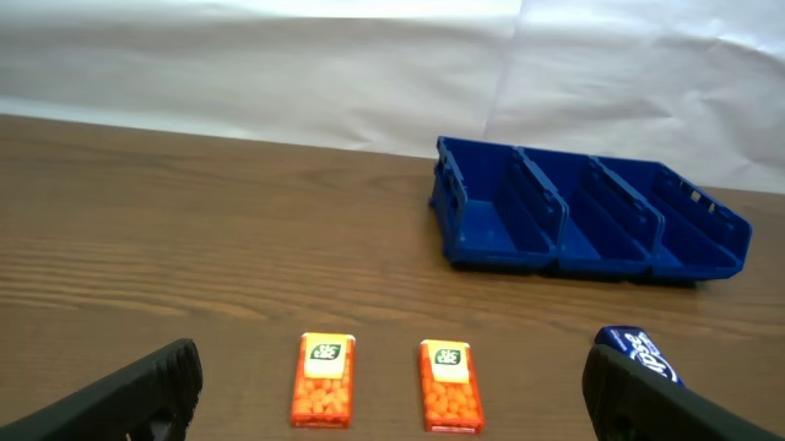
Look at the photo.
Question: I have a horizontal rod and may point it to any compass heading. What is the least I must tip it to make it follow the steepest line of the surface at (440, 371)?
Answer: ~4°

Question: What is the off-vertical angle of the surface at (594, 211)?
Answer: ~1°

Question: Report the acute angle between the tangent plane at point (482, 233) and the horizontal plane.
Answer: ~1°

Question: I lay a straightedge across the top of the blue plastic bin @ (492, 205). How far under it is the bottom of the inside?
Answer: ~78 mm

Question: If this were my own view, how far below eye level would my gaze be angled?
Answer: ~32°

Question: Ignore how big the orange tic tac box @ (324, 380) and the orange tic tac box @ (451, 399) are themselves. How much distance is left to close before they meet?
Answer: ~47 mm

